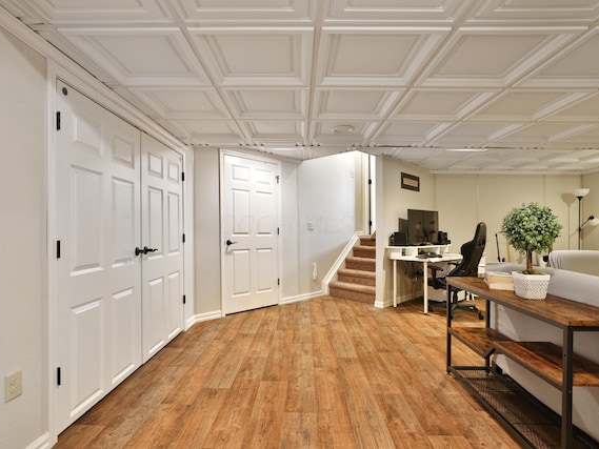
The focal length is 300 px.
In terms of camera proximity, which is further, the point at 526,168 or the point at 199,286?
the point at 526,168

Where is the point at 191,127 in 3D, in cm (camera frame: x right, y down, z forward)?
(-112, -99, 304)

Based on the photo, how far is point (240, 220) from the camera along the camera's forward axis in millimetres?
4123

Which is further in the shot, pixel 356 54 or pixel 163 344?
pixel 163 344

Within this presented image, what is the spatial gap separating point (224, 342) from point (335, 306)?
77.1 inches

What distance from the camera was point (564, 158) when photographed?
4.93 metres

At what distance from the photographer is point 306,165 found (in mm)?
5046

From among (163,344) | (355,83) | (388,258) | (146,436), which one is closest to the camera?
(146,436)

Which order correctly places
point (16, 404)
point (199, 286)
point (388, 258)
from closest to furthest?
1. point (16, 404)
2. point (199, 286)
3. point (388, 258)

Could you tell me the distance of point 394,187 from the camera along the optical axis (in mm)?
4847

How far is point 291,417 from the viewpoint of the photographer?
1.87 meters

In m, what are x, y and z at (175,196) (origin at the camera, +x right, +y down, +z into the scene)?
(-1.37, -0.31, 3.24)

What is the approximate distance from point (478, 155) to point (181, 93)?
426 cm

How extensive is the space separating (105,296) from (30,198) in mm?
852

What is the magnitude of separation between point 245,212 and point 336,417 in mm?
2850

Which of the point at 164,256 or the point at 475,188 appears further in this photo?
the point at 475,188

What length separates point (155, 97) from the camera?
92.0 inches

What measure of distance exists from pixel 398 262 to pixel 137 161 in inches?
151

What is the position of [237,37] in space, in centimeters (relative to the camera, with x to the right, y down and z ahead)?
(-35, -104, 165)

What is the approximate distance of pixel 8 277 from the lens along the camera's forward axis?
4.47 feet

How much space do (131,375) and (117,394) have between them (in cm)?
28

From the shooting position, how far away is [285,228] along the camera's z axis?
471 centimetres

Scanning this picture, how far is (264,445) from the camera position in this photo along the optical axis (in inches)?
64.0
